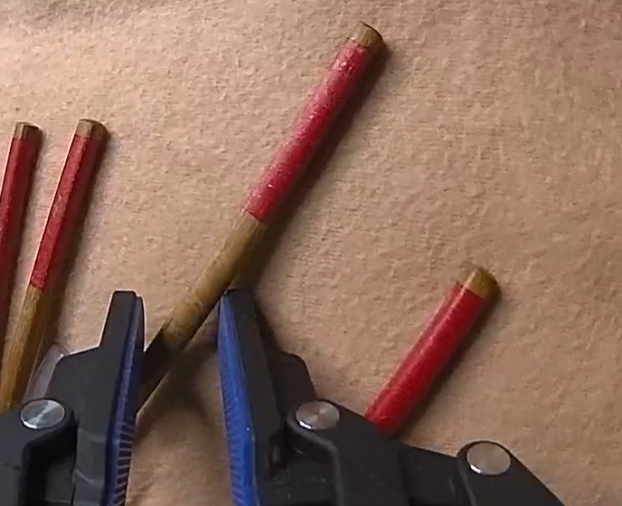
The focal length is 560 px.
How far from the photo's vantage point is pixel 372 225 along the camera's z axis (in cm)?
11.6

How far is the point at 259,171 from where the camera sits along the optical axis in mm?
124

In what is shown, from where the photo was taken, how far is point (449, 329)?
0.348 feet

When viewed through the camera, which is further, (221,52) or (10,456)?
(221,52)

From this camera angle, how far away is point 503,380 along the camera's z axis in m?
0.11

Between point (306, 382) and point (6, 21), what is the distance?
14.5 cm

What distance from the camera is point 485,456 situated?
3.10 inches

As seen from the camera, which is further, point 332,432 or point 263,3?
point 263,3

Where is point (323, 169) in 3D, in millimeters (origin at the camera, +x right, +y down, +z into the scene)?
(3, -18, 119)

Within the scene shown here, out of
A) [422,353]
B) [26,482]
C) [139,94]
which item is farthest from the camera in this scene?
[139,94]

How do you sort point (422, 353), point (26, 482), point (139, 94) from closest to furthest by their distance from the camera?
point (26, 482)
point (422, 353)
point (139, 94)

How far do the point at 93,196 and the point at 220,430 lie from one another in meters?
0.07

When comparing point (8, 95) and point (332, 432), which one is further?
point (8, 95)

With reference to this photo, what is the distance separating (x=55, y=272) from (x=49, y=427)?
0.239 feet

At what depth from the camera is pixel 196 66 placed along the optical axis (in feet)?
0.42

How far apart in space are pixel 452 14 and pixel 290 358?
0.08 metres

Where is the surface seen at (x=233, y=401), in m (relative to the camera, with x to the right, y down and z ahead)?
(-0.012, 0.025, 0.090)

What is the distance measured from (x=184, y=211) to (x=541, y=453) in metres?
0.10

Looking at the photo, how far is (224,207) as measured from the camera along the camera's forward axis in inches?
4.99

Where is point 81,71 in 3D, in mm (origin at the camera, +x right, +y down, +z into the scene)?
(-62, -50, 139)

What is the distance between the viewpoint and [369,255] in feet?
0.38

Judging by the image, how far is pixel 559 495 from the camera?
0.10 metres

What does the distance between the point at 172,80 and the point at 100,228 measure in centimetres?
4.3
